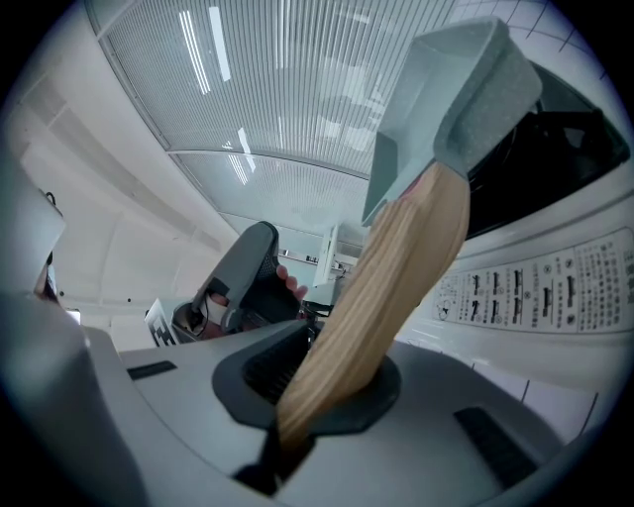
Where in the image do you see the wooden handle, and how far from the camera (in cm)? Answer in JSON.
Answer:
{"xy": [386, 288], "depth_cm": 5.7}

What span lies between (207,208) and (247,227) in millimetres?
676

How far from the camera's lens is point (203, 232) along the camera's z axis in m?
3.02

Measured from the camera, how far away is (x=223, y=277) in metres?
0.11

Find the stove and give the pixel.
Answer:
[545, 170]

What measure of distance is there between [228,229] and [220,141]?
207.8cm

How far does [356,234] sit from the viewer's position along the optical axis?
1.70 meters

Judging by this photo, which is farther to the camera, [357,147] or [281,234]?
[281,234]

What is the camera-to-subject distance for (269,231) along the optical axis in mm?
136

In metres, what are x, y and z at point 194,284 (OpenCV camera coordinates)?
(-2.892, 0.790, 2.939)

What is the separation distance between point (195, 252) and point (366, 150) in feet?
12.25

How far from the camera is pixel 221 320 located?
4.72 inches

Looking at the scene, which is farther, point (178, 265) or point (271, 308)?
point (178, 265)

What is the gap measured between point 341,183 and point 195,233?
3.33 metres

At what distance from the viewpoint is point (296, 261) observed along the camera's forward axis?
3911 mm

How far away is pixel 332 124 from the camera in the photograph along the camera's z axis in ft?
1.94

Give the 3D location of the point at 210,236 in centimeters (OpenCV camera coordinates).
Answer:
(-265.2, -38.5, 328.5)

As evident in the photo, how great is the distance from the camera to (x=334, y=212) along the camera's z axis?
4.509 ft
